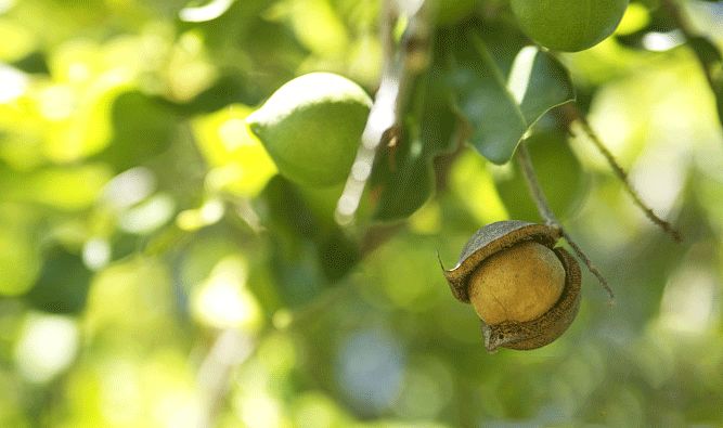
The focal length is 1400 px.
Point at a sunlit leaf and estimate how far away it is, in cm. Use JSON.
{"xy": [415, 148], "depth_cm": 39.6}
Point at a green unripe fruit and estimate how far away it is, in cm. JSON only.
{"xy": [313, 127], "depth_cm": 36.7}
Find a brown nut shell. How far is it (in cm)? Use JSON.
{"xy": [492, 246], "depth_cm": 33.1}
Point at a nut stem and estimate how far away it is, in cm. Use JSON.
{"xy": [551, 215], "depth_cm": 34.1}
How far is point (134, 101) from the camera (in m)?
0.46
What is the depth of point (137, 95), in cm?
46.3
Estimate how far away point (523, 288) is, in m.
0.33
